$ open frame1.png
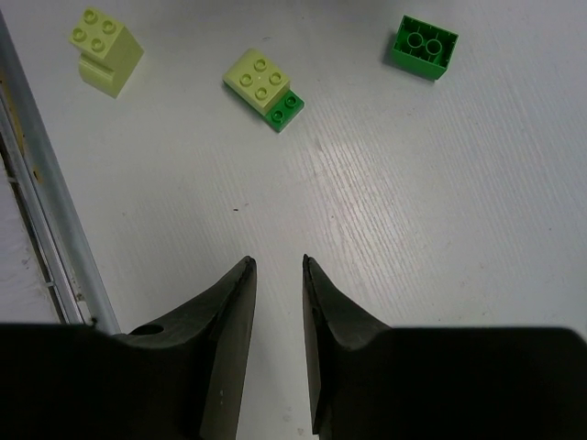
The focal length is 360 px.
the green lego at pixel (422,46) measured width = 4.7 centimeters.
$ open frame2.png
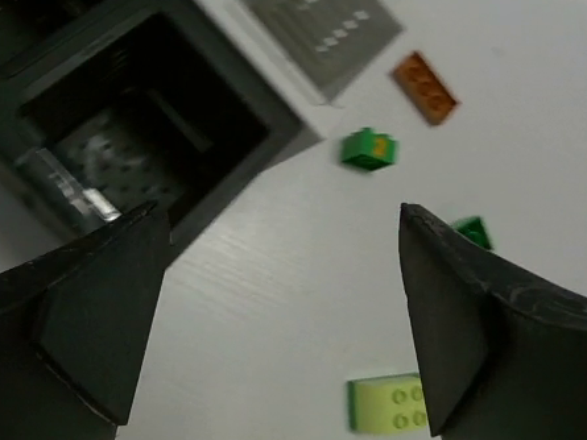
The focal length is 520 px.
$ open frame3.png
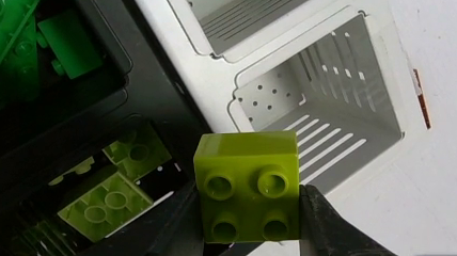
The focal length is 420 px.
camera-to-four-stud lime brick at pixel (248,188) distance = 13.5 centimeters.
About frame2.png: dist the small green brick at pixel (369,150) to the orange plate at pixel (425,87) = 10.6 centimeters.
